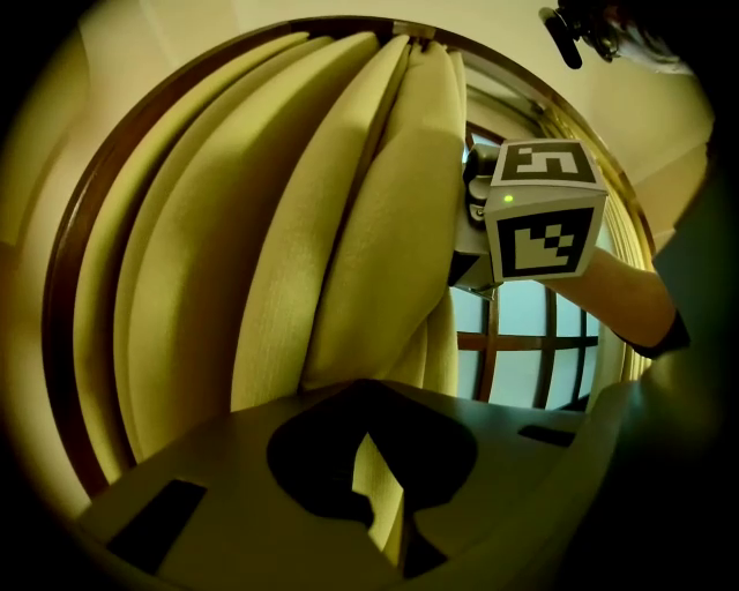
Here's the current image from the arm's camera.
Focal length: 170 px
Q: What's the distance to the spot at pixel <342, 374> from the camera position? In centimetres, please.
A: The depth is 9.6 cm.
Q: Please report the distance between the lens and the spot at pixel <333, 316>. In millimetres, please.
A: Roughly 94 mm.
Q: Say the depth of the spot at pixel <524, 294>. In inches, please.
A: Close to 15.4 in.
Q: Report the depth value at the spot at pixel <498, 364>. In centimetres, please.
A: It's roughly 35.9 cm from the lens.
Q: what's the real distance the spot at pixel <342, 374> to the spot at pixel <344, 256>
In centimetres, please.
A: I get 6.8 cm.
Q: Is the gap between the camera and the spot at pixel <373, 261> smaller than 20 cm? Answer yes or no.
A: Yes
